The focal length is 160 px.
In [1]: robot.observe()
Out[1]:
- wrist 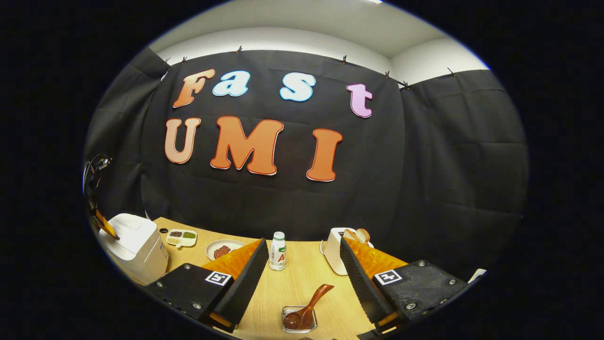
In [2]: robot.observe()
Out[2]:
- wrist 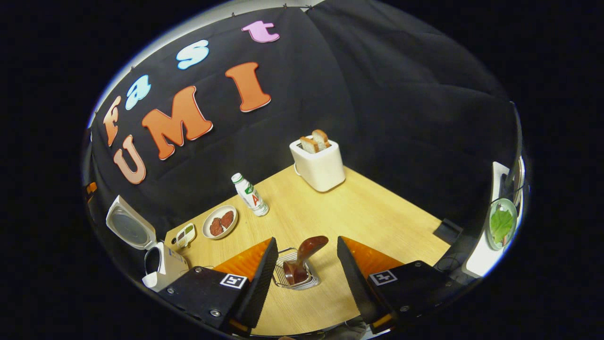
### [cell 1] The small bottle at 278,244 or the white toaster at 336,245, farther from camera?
the white toaster

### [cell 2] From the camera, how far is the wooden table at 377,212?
0.363 m

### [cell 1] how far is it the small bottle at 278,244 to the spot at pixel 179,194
0.674 m

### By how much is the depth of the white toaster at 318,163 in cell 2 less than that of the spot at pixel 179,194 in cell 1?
0.198 m

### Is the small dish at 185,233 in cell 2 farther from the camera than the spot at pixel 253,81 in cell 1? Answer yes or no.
no

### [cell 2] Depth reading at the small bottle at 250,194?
0.469 m

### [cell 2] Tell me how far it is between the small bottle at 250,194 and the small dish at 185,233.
0.505 m

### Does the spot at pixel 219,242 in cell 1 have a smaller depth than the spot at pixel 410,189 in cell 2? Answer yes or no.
yes

